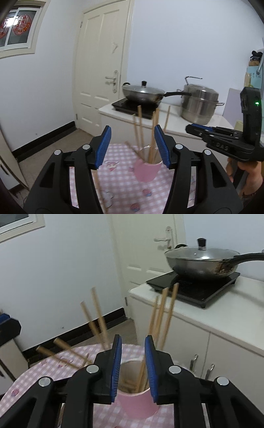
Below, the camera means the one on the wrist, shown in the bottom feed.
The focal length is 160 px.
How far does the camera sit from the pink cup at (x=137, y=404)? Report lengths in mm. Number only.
239
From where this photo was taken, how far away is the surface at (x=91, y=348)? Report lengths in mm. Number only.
493
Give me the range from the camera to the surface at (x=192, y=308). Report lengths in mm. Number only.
477
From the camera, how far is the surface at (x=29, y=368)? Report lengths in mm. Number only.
1413
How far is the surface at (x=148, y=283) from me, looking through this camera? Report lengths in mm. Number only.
609
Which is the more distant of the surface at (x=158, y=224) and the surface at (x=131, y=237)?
surface at (x=131, y=237)
